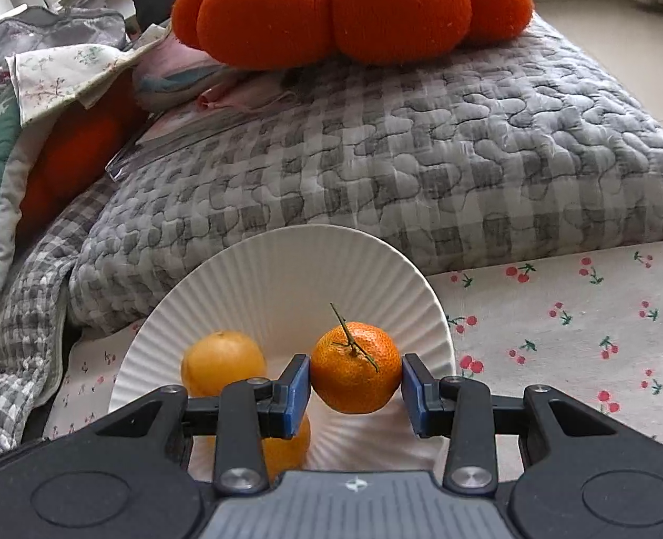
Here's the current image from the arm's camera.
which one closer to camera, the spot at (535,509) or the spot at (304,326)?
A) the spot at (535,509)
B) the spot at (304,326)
A) the spot at (535,509)
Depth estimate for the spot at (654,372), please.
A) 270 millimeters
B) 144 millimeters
B) 144 millimeters
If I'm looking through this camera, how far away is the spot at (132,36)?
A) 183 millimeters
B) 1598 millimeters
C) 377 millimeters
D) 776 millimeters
D) 776 millimeters
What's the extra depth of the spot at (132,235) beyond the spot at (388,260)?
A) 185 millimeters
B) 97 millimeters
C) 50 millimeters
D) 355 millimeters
B) 97 millimeters
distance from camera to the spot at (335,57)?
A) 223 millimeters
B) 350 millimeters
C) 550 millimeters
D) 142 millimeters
B) 350 millimeters
